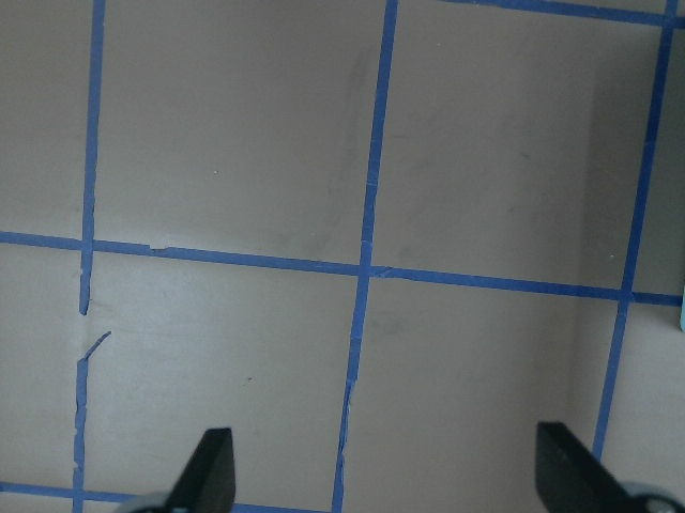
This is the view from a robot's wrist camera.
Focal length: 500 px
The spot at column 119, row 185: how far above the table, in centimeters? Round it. ~0 cm
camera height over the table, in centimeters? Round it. ~44 cm
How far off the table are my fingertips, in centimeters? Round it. ~29 cm
